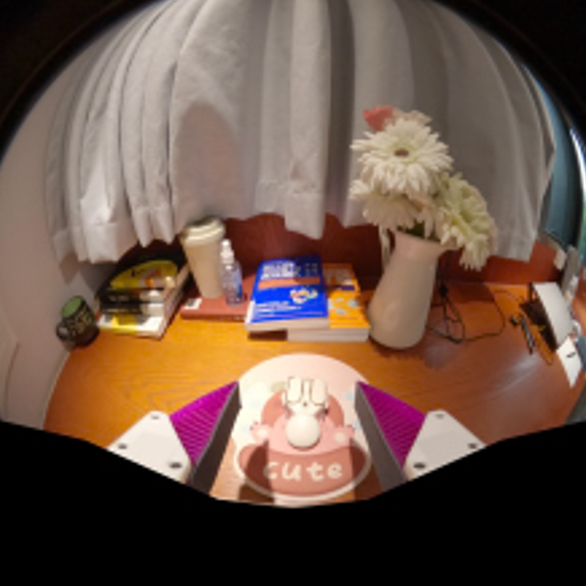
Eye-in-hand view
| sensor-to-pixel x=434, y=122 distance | 31.8 cm |
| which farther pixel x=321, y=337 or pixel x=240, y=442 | pixel x=321, y=337 |
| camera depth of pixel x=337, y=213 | 43.5 cm |
